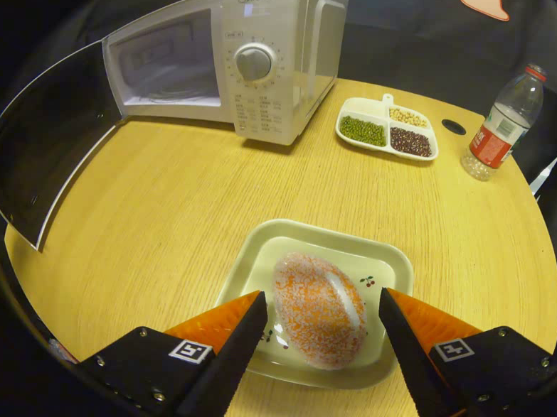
Prompt: Report the depth value at the spot at pixel column 309, row 241. (in cm)
Response: 21.1 centimeters.

Prompt: Depth of the spot at pixel column 233, row 271 from the viewer? (in cm)
Response: 18.5 centimeters.

Prompt: Work out whether the spot at pixel column 336, row 334 or the spot at pixel column 356, row 258 is the more distant one.
Response: The spot at pixel column 356, row 258.

Prompt: Are the camera and the spot at pixel column 292, row 84 more than 40 centimeters apart? Write 1 for yes and 0 for no.
Response: 0

Prompt: How much is the distance from the spot at pixel column 292, row 84 to the spot at pixel column 233, row 271? (in cm)
Response: 20.6 centimeters.

Prompt: Estimate the distance between the camera and the spot at pixel column 244, row 237. (in cm)
Response: 21.8 centimeters.

Prompt: please estimate depth for the spot at pixel column 280, row 72
(in cm)
Response: 18.3 centimeters.

